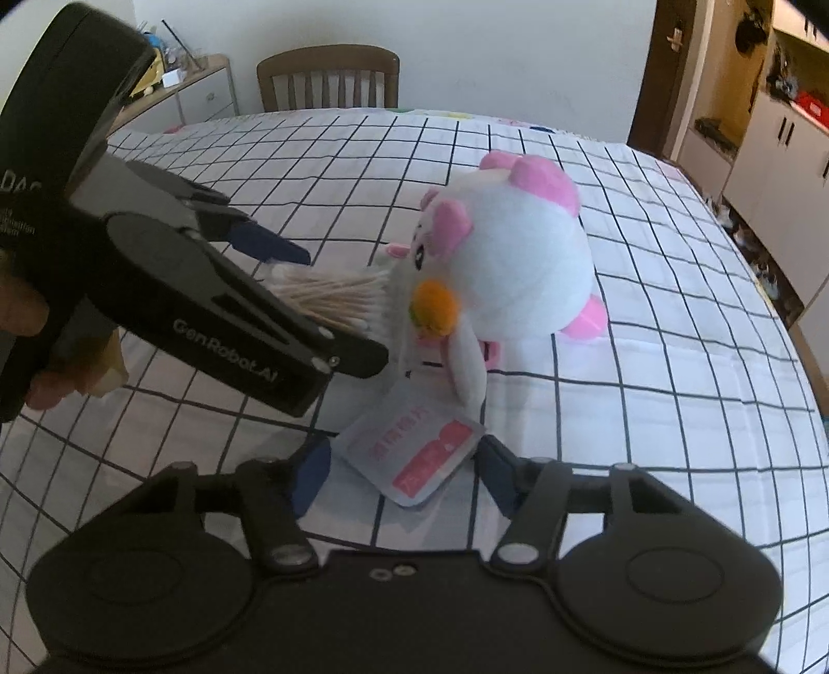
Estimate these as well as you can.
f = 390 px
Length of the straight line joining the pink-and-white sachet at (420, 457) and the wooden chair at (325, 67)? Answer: 1097 mm
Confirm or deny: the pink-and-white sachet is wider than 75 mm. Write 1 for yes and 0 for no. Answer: 0
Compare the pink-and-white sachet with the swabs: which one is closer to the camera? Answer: The pink-and-white sachet
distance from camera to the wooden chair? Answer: 832 mm
